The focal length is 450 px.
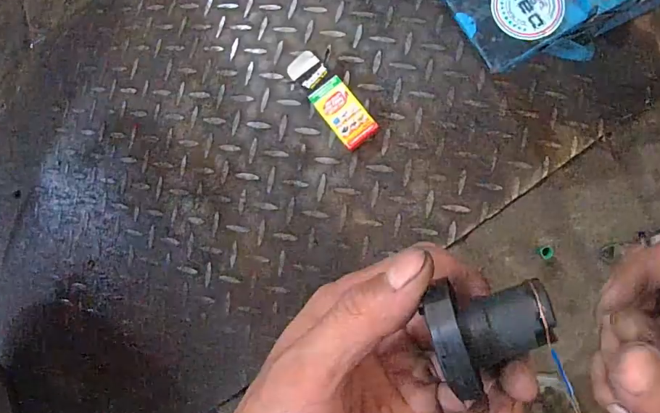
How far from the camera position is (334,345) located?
148 mm

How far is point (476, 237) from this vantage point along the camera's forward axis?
477 millimetres

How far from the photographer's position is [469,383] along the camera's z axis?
0.473 feet

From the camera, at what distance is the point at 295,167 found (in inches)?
20.36

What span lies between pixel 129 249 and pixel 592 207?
0.583 m

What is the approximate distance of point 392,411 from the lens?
183 mm

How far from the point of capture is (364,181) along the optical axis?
50.1 cm

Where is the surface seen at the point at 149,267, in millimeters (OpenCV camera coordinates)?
(-239, 73, 547)

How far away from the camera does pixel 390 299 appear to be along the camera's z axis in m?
0.145

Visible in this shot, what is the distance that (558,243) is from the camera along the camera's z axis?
1.505 feet

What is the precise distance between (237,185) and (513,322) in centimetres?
43.3

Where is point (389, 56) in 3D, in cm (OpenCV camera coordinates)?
(6.4, -17.4, 50.1)

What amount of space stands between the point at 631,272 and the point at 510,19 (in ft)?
0.840

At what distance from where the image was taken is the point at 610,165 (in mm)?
454

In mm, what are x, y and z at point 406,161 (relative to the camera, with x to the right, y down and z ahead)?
(84, -50, 493)

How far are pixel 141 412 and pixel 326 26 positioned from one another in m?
0.551
